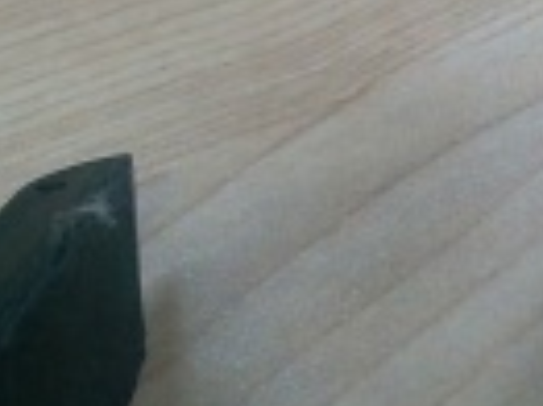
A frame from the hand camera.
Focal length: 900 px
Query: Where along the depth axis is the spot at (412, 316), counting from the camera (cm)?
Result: roughly 10.5 cm
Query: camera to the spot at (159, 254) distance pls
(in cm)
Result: roughly 11.1 cm
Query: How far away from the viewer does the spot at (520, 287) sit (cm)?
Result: roughly 10.6 cm
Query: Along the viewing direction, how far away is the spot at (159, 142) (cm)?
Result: roughly 11.9 cm
